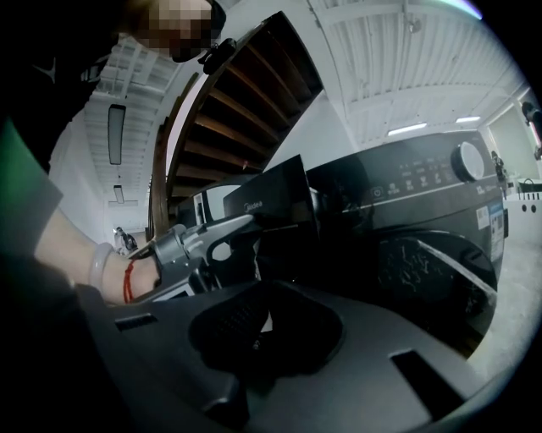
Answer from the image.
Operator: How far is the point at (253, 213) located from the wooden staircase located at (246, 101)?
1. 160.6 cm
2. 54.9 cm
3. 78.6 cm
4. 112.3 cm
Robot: 1. 160.6 cm
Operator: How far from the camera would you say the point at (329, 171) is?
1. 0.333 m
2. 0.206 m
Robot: 2. 0.206 m
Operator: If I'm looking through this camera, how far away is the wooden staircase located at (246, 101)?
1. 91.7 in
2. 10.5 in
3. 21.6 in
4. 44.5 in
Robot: 4. 44.5 in
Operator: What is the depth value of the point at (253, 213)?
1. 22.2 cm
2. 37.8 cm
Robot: 1. 22.2 cm
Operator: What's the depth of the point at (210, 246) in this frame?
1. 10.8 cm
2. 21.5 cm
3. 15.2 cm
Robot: 3. 15.2 cm
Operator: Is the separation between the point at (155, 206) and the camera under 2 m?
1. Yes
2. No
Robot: 1. Yes
